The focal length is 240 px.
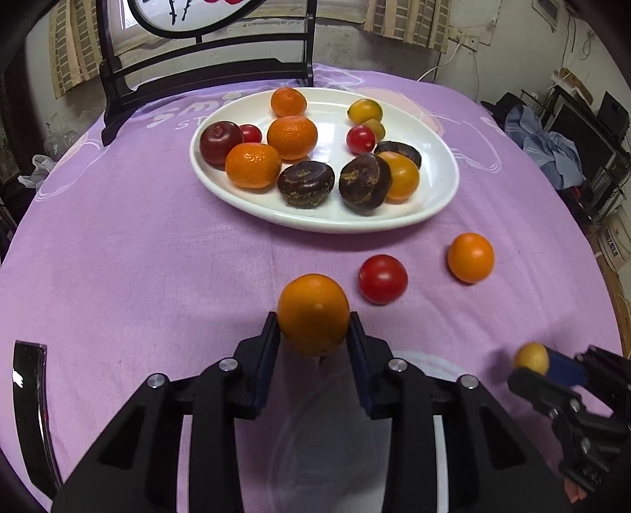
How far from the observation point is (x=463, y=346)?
0.134m

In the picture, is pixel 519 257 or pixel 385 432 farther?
pixel 519 257

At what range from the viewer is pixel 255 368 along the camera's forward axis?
79mm

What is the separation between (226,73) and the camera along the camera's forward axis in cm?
28.7

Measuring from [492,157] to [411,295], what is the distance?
0.293m

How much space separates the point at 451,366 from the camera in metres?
0.127

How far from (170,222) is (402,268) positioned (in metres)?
0.174

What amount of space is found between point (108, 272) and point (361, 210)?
20.2cm

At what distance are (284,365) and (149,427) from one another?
3.45 inches

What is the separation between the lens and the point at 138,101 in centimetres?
27.3

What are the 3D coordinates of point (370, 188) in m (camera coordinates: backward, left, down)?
(-0.152, -0.039, -0.047)

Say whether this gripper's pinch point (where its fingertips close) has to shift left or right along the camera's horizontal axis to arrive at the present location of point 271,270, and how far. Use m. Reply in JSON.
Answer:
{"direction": "left", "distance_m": 0.026}

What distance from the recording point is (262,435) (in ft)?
0.337

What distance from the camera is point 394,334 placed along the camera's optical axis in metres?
0.138

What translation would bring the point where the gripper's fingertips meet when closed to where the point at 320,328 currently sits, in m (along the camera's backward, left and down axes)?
(0.028, -0.004, -0.005)

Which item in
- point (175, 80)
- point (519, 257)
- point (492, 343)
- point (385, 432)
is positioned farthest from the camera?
point (175, 80)

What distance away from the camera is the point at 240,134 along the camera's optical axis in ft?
0.581

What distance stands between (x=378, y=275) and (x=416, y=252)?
0.194 ft

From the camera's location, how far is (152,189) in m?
0.190

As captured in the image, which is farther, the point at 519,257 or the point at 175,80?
the point at 175,80

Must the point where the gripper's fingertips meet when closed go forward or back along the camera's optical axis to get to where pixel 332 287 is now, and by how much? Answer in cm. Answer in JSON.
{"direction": "back", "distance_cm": 2.2}

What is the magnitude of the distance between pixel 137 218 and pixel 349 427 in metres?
0.224

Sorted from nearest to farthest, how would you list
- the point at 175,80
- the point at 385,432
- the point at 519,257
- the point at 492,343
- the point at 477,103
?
the point at 385,432 < the point at 492,343 < the point at 519,257 < the point at 175,80 < the point at 477,103

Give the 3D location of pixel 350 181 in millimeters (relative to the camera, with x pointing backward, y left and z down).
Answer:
(-164, -27, -55)

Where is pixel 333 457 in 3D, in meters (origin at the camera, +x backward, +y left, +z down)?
(-0.098, -0.012, 0.106)

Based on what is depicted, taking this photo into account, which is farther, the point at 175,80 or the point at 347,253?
the point at 175,80

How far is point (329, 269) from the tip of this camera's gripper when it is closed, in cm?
4.2
